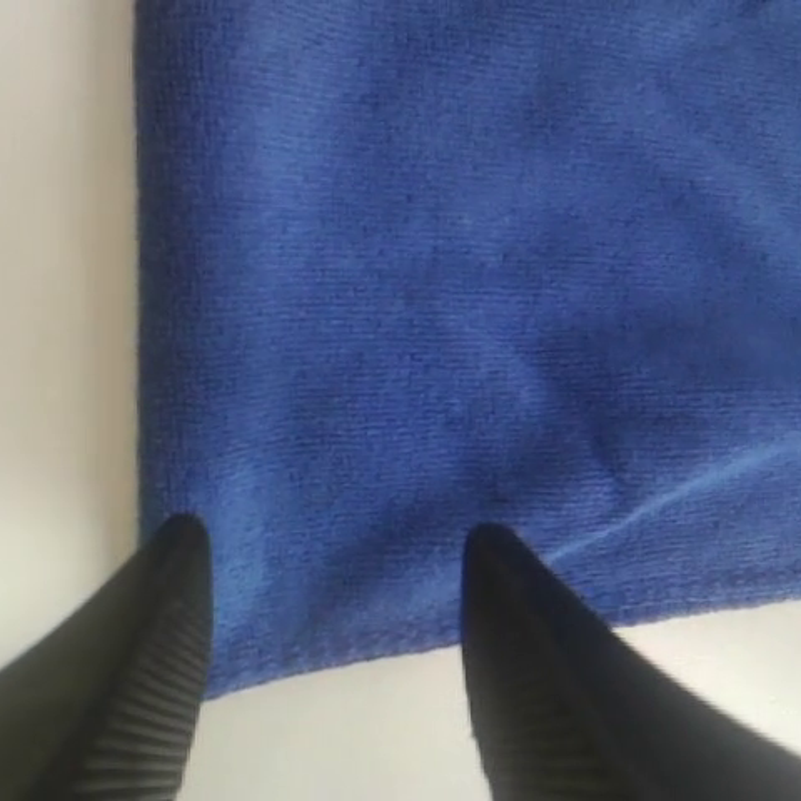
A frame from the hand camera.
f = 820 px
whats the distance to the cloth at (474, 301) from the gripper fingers roughly 57 mm
